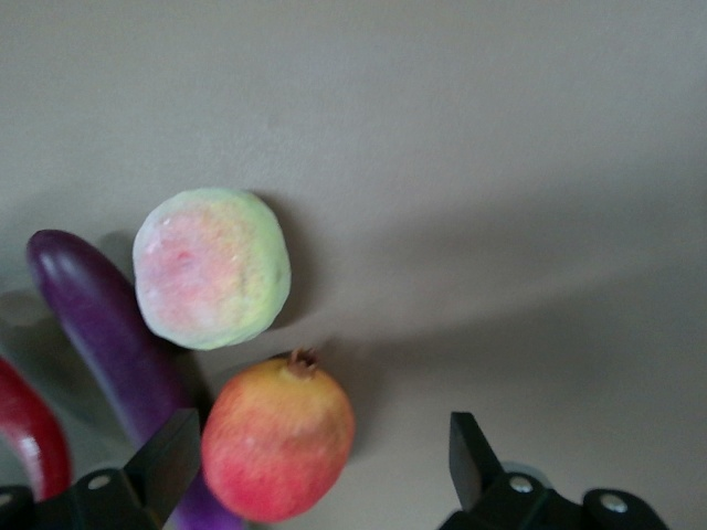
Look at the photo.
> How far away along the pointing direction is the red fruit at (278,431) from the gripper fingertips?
Roughly 0.022 m.
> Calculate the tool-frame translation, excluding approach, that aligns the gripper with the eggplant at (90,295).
The in-plane displacement from the gripper axis to the eggplant at (90,295) amounts to 0.118 m to the left and 0.041 m up.
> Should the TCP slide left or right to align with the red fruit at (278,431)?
I'm going with left.
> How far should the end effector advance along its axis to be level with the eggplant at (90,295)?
0.049 m in the pointing direction.
